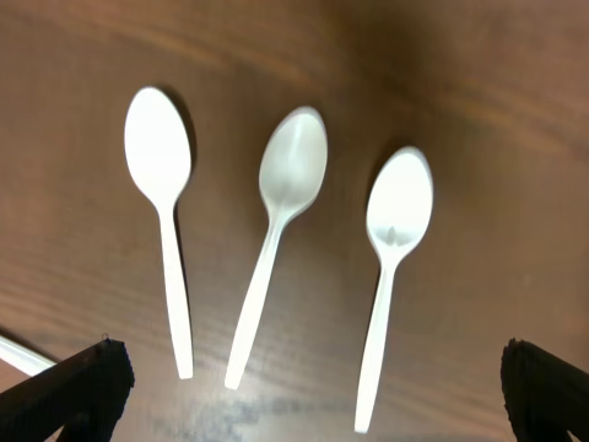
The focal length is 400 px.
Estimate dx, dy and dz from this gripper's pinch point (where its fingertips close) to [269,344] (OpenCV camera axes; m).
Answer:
(-0.018, 0.040, 0.145)

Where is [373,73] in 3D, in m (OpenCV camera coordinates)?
(0.050, -0.093, 0.248)

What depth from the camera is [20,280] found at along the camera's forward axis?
24.5 cm

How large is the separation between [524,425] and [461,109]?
0.206m

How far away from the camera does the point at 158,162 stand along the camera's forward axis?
239mm

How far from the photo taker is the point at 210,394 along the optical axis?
240mm

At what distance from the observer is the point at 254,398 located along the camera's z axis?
9.42 inches

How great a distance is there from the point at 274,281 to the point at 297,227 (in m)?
0.036

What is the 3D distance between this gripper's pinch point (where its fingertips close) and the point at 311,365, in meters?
0.154

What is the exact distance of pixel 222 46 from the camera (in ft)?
0.820

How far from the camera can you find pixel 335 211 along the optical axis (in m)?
0.244

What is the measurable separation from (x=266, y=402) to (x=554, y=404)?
193 millimetres

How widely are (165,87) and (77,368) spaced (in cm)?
20.7

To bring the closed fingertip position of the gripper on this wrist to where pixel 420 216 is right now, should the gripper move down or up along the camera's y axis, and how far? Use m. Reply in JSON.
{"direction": "up", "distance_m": 0.036}

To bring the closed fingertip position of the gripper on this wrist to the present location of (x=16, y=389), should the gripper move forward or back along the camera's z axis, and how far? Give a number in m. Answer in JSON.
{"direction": "back", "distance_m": 0.026}

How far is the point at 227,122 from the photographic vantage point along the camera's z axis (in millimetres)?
247

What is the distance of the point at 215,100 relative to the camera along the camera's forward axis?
0.814 feet

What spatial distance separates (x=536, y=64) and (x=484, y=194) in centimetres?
9.2

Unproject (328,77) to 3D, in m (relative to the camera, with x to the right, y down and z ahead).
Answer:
(0.021, -0.089, 0.248)

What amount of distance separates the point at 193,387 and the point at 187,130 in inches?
6.11

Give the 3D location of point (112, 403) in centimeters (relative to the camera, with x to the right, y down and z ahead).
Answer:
(-4.1, 4.1, 9.1)

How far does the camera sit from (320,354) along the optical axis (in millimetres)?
240
